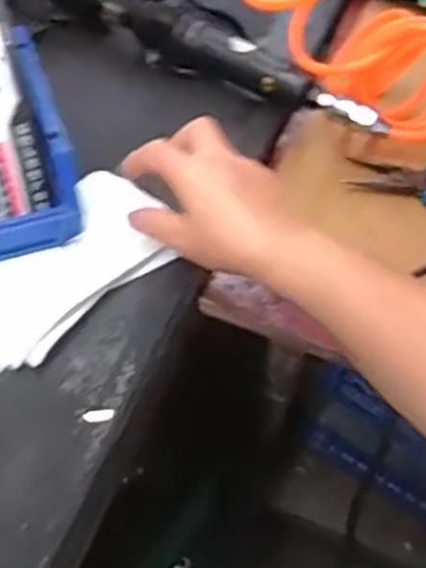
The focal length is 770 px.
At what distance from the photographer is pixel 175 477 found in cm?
115.1

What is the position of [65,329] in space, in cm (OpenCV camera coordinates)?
(-9.3, 2.8, 47.8)

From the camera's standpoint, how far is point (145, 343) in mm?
495

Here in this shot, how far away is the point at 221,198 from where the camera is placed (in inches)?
17.83

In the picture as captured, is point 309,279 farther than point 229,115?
No

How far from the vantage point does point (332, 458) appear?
111.6 cm

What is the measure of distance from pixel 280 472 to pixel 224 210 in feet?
2.525

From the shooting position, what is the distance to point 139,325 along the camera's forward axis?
0.497 m

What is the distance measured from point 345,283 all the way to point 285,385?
43.0cm

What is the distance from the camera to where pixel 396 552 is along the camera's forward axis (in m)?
1.079

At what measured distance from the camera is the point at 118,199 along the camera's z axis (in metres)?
0.532

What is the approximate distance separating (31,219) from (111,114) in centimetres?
20.8

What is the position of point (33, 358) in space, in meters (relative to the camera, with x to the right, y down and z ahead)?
(-0.108, 0.044, 0.461)

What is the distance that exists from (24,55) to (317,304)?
0.267 meters

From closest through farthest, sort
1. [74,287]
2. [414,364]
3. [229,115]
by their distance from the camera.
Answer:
1. [414,364]
2. [74,287]
3. [229,115]

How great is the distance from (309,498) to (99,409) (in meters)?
0.754

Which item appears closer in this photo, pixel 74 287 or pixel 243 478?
pixel 74 287

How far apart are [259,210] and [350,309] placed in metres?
0.078

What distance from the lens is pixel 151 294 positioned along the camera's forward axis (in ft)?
1.672

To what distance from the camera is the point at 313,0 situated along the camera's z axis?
57.1cm

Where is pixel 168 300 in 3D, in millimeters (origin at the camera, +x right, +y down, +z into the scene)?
(-30, 11, 514)

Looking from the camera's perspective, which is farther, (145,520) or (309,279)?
(145,520)

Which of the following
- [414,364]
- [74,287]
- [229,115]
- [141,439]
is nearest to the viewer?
[414,364]
